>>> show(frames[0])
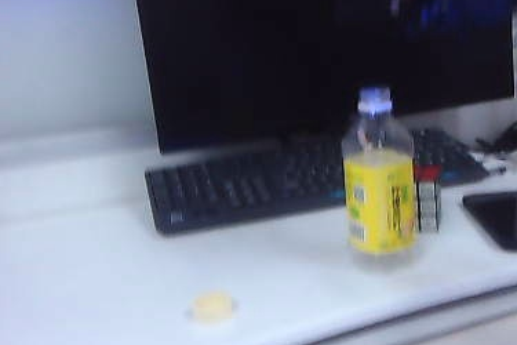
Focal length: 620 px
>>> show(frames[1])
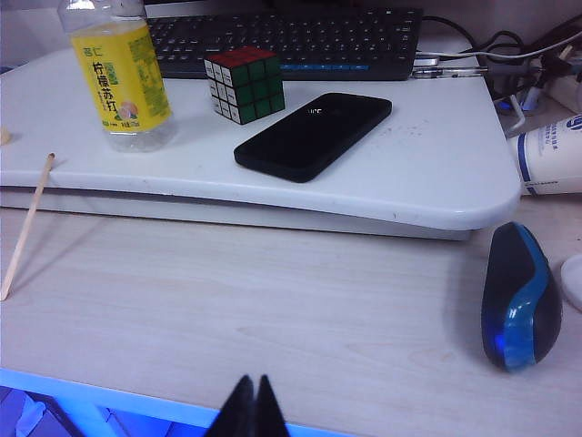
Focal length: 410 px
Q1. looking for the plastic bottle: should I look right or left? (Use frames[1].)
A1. left

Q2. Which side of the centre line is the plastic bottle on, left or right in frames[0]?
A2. right

